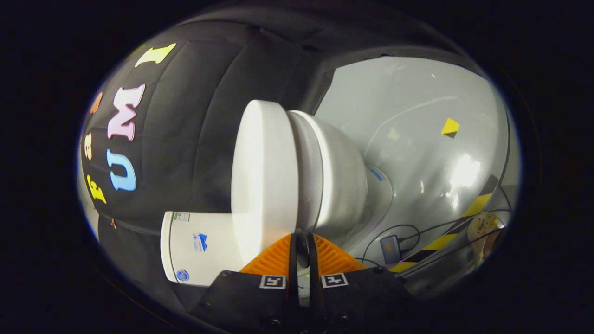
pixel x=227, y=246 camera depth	36.9 centimetres
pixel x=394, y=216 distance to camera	32.9 centimetres
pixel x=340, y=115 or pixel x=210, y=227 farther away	pixel x=340, y=115
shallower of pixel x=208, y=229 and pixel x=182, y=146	pixel x=208, y=229
